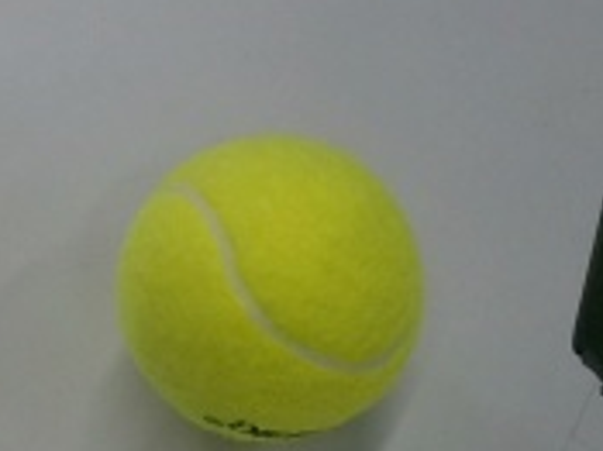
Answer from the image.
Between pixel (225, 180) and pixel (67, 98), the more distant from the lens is pixel (67, 98).
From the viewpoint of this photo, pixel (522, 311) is 221 mm away.
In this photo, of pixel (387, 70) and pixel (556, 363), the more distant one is pixel (387, 70).
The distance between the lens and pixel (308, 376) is 137 mm.
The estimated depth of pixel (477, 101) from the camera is 274 mm.
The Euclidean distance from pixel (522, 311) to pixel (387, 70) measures 101 mm.
